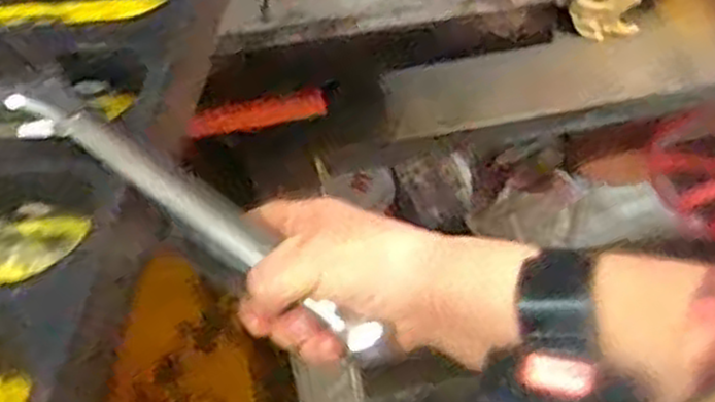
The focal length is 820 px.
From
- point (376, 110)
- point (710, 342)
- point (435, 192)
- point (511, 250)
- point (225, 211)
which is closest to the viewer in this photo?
point (710, 342)

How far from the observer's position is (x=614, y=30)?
102.0cm

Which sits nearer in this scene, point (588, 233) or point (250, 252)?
point (250, 252)

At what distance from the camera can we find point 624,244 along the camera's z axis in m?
1.337

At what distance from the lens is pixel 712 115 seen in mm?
1233

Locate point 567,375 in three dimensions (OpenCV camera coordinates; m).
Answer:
(0.088, 0.074, 0.336)

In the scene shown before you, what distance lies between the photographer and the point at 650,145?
1.320 metres

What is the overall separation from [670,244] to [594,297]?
40.40 inches

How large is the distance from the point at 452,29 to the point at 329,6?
0.109m

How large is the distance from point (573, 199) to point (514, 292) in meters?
1.020

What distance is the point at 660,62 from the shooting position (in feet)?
3.361

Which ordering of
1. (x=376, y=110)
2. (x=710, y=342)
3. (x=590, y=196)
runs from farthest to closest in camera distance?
(x=590, y=196)
(x=376, y=110)
(x=710, y=342)

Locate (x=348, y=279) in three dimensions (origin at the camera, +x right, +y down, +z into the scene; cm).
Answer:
(-0.4, 3.7, 38.3)

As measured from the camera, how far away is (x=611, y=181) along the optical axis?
4.576ft

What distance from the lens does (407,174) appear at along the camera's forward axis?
148.1cm

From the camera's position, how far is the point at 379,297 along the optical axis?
38.0cm

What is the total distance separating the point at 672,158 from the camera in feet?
4.290

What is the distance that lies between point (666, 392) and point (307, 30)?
0.453 m

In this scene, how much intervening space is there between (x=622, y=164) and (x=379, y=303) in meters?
1.083

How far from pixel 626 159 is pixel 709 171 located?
137 millimetres

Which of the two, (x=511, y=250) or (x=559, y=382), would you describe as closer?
(x=559, y=382)

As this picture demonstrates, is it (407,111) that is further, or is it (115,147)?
(407,111)

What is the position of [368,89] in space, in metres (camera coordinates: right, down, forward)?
(0.012, -0.115, 0.867)
